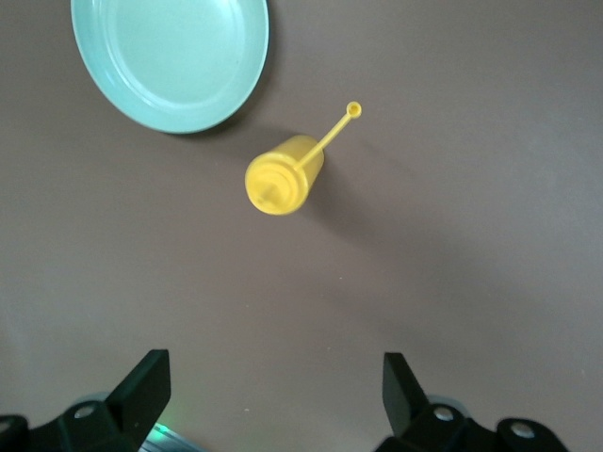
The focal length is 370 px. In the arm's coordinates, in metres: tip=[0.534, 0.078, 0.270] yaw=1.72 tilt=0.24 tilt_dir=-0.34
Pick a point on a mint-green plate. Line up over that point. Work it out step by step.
Mint-green plate: at (176, 63)
Where the gripper would land: (318, 204)
Gap right in the image ≈ -0.149 m
Gap up in the image ≈ 0.151 m
Image right, in the arm's axes = (cos(yaw), sin(yaw)) = (cos(1.72), sin(1.72)) = (-0.149, 0.989)
Image up, in the arm's axes = (-sin(yaw), cos(yaw)) = (-0.989, -0.149)
Move = gap right × image right + gap up × image up = -0.149 × (-0.149, 0.989) + 0.151 × (-0.989, -0.149) = (-0.127, -0.170) m
Target = tip + move = (0.534, 0.078) + (-0.127, -0.170) = (0.407, -0.092) m
Distance to move = √((-0.127)² + (-0.170)²) = 0.212 m
Lined up already (within 0.02 m)? 0.212 ≥ 0.02, so no
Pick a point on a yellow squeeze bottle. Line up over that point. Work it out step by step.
Yellow squeeze bottle: at (279, 176)
Where the gripper would land: (318, 204)
Gap right in the image ≈ -0.018 m
Gap up in the image ≈ 0.060 m
Image right, in the arm's axes = (cos(yaw), sin(yaw)) = (cos(1.72), sin(1.72)) = (-0.149, 0.989)
Image up, in the arm's axes = (-sin(yaw), cos(yaw)) = (-0.989, -0.149)
Move = gap right × image right + gap up × image up = -0.018 × (-0.149, 0.989) + 0.060 × (-0.989, -0.149) = (-0.057, -0.027) m
Target = tip + move = (0.534, 0.078) + (-0.057, -0.027) = (0.477, 0.051) m
Distance to move = √((-0.057)² + (-0.027)²) = 0.063 m
Lined up already (within 0.02 m)? 0.063 ≥ 0.02, so no
